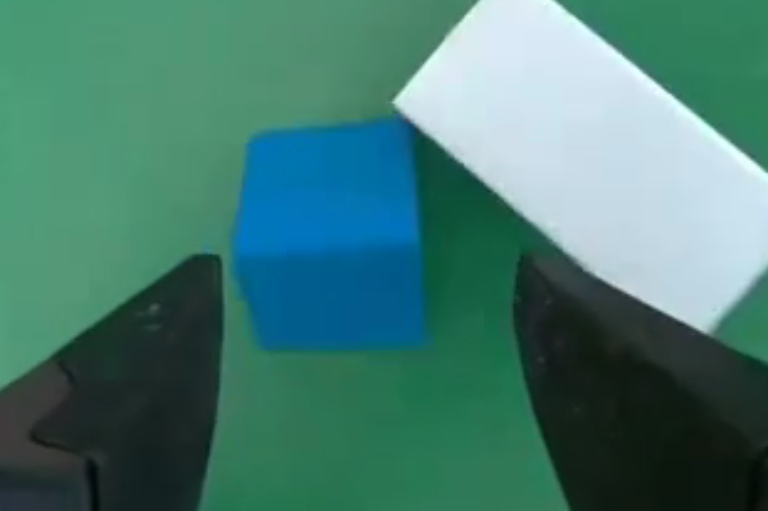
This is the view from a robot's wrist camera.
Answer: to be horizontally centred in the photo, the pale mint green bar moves left.
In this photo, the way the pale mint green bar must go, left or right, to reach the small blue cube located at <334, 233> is left.
